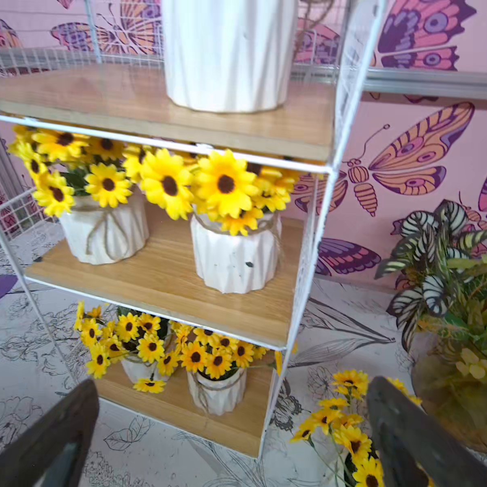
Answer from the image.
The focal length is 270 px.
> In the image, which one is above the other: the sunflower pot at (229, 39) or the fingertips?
The sunflower pot at (229, 39).
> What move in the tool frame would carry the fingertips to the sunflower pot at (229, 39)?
Left: 0.3 cm, then up: 11.3 cm, then forward: 12.3 cm.
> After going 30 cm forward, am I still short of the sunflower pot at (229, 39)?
No.
